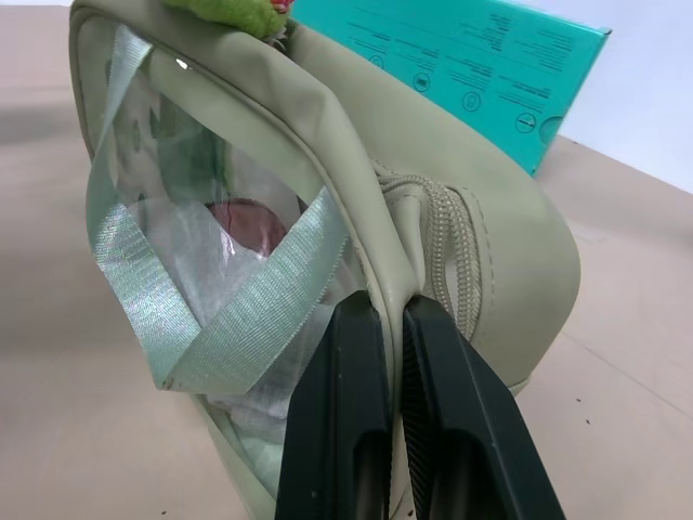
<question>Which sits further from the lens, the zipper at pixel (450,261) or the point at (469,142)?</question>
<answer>the point at (469,142)</answer>
